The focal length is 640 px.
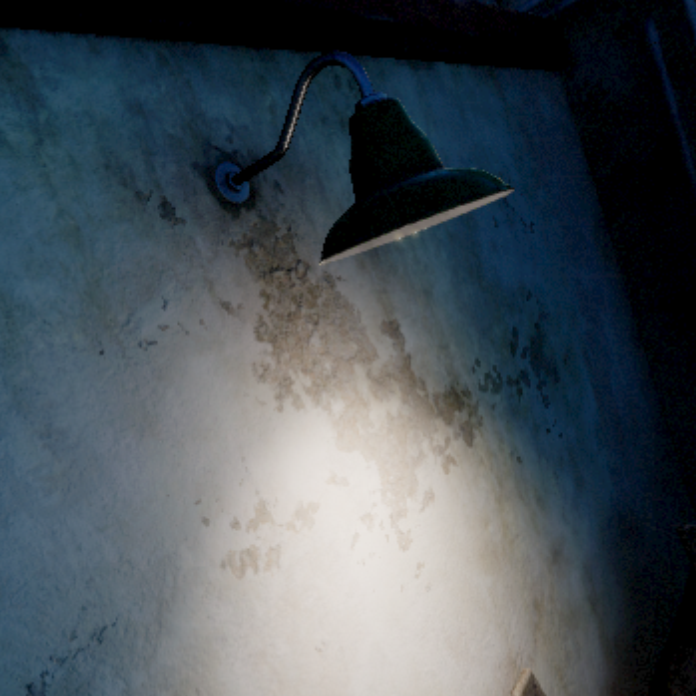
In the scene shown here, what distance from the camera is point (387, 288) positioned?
2.21 meters

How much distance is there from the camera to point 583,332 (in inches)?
136

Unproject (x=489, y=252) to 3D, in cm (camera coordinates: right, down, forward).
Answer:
(62, -41, 283)

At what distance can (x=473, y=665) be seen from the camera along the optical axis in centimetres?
213

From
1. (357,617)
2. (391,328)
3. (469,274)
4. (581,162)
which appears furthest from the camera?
(581,162)

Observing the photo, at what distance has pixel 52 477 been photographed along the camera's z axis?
1.24 m

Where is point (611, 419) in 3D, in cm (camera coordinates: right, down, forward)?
(143, 40, 350)

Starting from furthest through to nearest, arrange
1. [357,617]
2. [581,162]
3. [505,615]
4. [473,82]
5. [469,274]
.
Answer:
[581,162] → [473,82] → [469,274] → [505,615] → [357,617]

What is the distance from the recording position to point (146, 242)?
1523mm

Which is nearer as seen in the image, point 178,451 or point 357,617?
point 178,451

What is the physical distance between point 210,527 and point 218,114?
1.11 m

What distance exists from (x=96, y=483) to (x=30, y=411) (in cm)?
20

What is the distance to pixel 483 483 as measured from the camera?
7.90 feet

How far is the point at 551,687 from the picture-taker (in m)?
2.47

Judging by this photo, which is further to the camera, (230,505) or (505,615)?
(505,615)

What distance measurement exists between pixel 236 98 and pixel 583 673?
2.62 meters

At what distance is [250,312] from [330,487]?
0.54 meters

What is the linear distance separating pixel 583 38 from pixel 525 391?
2368mm

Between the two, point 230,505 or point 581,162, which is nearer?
point 230,505

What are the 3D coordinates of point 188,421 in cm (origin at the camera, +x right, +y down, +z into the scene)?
(-38, 18, 150)

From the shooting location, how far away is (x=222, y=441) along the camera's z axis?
156 cm

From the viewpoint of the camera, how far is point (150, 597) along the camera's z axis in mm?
1337

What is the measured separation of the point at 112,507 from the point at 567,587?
2139 millimetres
